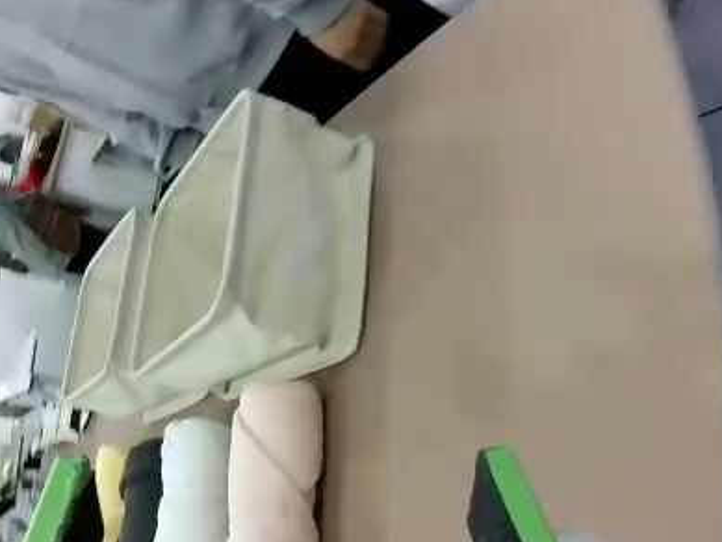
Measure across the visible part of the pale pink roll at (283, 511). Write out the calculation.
Actual size ≈ 7.0 cm
Edges: (229, 510), (313, 512)
Size in pixels = sqrt((313 - 229)^2 + (512 - 510)^2) = 84 px
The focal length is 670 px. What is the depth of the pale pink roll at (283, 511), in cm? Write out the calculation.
Distance = focal length * actual size / size in pixels = 670 * 7.0 / 84 = 55.8 cm
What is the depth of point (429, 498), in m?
0.441
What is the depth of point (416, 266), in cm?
52.0
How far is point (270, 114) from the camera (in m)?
0.574
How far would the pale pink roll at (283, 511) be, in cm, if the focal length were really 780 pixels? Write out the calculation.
Distance = focal length * actual size / size in pixels = 780 * 7.0 / 84 = 65.0 cm
